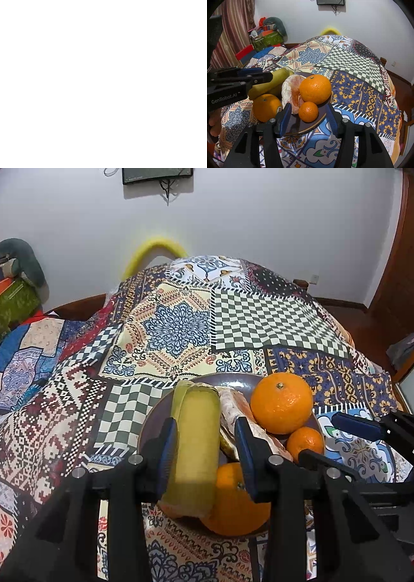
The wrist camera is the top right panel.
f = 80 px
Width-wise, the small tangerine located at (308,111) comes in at 3.6cm.
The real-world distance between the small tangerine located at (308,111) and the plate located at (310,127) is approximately 2.8cm.
